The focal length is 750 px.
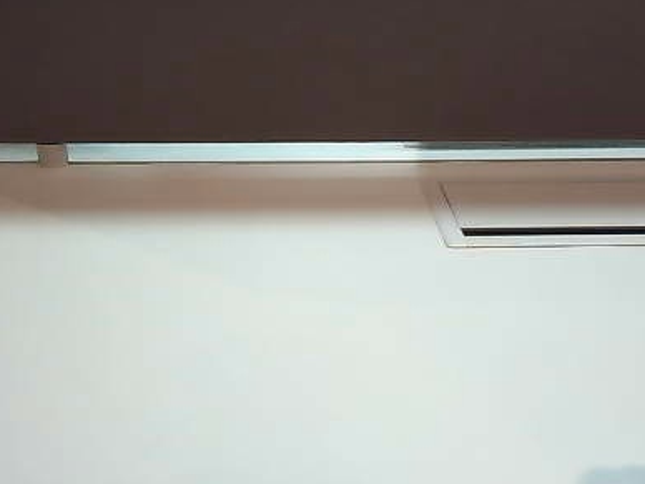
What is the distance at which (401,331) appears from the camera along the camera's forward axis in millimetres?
420

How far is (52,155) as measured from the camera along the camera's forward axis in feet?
2.06

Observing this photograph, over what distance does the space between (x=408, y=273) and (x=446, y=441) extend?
151 mm

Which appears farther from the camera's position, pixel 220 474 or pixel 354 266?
pixel 354 266

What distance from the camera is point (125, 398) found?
368 mm

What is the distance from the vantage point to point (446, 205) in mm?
569

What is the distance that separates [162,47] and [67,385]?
298 mm

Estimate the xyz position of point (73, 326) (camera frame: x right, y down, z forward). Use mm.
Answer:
(-139, 47, 422)

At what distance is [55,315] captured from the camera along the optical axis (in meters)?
0.43

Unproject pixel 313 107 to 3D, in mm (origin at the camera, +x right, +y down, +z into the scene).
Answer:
(-7, -109, 609)

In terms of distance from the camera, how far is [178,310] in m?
0.44

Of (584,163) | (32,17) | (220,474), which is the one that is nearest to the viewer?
(220,474)

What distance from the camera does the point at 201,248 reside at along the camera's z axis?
19.86 inches

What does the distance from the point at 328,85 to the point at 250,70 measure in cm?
6.3

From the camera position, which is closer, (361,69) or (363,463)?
(363,463)

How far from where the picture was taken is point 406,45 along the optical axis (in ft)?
1.92

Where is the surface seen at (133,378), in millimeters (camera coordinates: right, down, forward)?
(-95, 69, 381)

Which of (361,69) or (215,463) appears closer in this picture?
(215,463)

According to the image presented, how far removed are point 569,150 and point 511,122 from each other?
67mm

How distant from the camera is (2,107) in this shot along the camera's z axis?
1.966 ft

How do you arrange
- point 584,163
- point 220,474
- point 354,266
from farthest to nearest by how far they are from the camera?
point 584,163
point 354,266
point 220,474

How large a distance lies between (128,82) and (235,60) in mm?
86

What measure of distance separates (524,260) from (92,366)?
0.28m
